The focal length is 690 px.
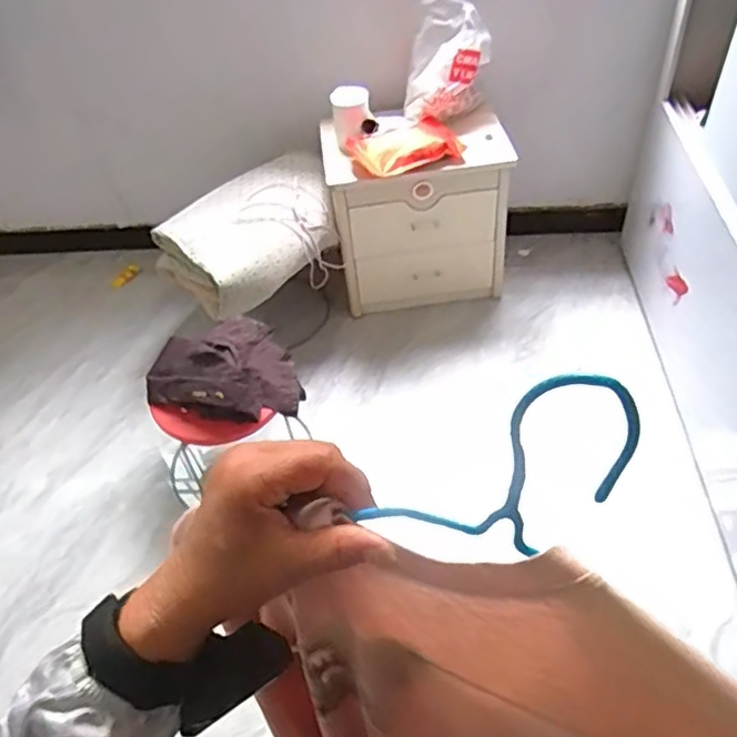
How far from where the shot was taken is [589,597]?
30.4 centimetres

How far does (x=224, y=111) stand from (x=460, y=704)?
6.829ft

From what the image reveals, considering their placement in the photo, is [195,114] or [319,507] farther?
[195,114]

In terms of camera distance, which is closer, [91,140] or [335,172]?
[335,172]

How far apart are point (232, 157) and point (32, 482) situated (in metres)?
1.243

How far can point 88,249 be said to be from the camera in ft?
7.108

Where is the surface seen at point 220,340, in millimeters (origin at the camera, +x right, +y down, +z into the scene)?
(-323, -62, 1502)

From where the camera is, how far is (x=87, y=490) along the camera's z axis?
5.602ft

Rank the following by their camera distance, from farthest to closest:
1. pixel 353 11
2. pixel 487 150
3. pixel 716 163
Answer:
pixel 353 11
pixel 487 150
pixel 716 163

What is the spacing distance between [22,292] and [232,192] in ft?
2.752

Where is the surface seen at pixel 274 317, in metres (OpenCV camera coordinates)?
(-0.263, -0.142, 1.929)

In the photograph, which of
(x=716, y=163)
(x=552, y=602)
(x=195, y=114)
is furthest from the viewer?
(x=195, y=114)

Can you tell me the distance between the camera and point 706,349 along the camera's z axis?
1585 mm

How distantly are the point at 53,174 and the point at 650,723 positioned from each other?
240.5 cm

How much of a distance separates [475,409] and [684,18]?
1.025 metres

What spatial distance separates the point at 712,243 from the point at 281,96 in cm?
129.3

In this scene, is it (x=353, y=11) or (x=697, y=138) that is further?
(x=353, y=11)

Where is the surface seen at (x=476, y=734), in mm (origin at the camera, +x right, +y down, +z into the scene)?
(70, 236, 443)

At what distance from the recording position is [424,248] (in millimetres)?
1781

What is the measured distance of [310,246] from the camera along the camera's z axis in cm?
168.0

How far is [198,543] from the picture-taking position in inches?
13.02

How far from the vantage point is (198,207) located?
1757 mm

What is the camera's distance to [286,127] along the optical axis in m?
2.201
